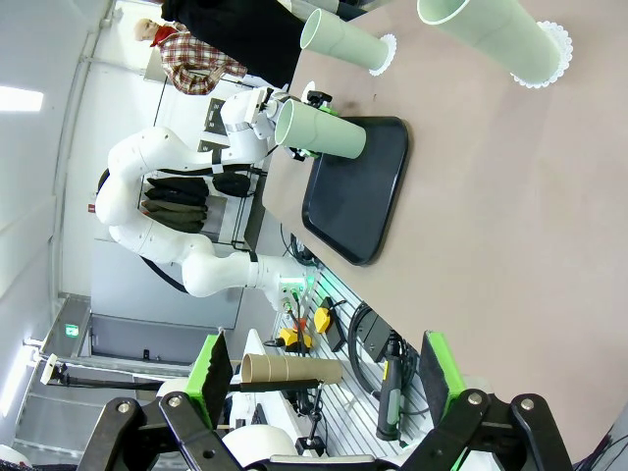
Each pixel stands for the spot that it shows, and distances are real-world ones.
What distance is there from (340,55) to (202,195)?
12.240 feet

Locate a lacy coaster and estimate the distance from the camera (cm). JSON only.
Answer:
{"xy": [392, 47], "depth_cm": 60.9}

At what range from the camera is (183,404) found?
0.305 ft

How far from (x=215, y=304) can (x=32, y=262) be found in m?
2.487

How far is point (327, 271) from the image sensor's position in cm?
103.4

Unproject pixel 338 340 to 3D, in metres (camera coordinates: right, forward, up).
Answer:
(0.063, 0.909, -0.248)

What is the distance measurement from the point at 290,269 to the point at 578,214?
2.949 ft

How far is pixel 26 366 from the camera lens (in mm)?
2610

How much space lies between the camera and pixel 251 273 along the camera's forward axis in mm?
1067

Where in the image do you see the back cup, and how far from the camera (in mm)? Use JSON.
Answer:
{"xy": [339, 39], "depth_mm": 570}

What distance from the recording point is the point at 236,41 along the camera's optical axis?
5.377 feet

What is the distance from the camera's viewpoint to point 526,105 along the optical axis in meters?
0.340

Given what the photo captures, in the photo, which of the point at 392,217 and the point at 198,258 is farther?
the point at 198,258

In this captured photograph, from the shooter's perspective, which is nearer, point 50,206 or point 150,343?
point 50,206

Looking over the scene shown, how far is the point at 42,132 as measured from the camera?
259.6 cm

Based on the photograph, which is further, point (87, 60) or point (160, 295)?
point (160, 295)

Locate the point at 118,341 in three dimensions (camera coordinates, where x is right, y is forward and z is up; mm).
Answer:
(-2727, 4317, -1331)

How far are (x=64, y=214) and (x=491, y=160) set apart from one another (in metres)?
4.707

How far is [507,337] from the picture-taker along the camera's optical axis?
337 millimetres
